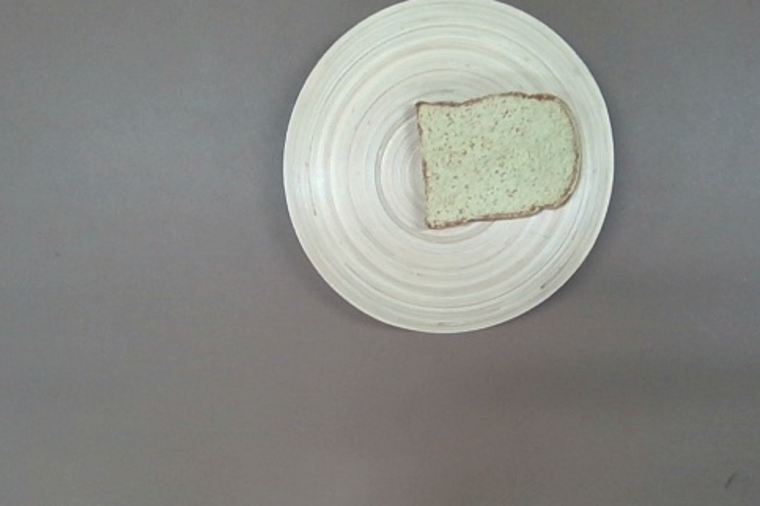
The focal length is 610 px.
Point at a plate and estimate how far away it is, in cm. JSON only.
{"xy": [455, 47], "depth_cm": 54.9}
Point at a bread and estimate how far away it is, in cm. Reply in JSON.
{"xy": [501, 153], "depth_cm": 55.6}
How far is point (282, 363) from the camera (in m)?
0.647
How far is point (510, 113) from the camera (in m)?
0.546
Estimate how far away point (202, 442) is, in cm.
66.9
